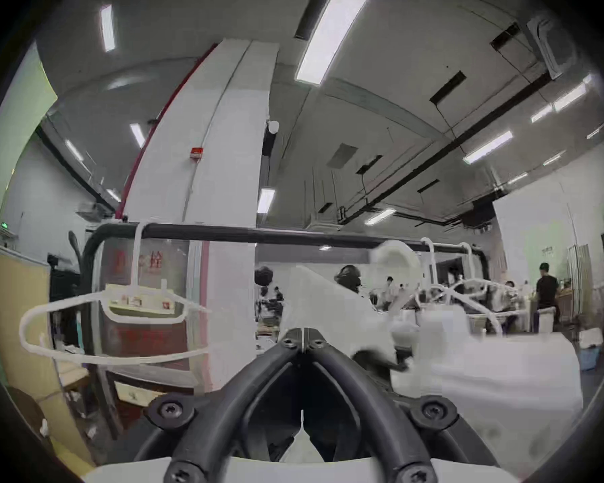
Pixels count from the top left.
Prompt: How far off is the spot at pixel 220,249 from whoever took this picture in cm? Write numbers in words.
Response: one hundred fourteen centimetres

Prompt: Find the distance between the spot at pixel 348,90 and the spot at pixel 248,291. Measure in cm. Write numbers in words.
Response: three hundred fifty-five centimetres

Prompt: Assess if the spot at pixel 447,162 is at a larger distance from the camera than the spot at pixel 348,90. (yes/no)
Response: yes

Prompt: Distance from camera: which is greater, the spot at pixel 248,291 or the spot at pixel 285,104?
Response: the spot at pixel 285,104

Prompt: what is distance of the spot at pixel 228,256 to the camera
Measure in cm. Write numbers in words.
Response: one hundred fifteen centimetres

